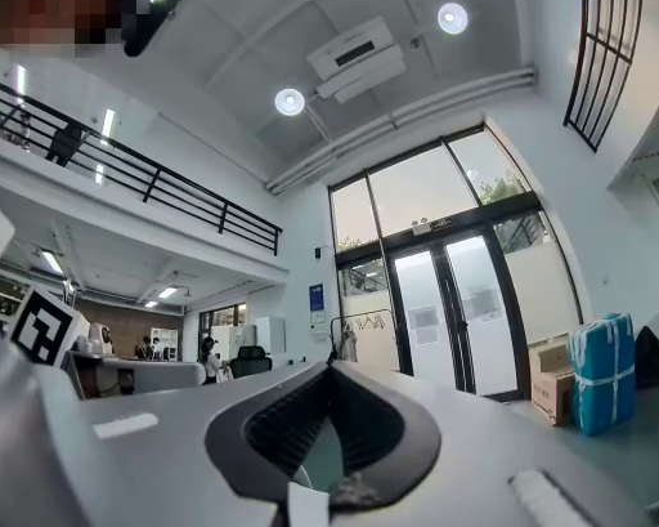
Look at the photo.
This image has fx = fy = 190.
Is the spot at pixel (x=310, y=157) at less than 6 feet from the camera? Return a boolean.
false
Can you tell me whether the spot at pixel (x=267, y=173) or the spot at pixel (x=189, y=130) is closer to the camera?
spot at pixel (x=189, y=130)
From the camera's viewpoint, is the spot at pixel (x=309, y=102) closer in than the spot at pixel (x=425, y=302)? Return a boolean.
false
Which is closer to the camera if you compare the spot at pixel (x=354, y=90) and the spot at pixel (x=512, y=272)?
spot at pixel (x=512, y=272)
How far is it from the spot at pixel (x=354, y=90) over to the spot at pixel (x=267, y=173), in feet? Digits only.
8.1
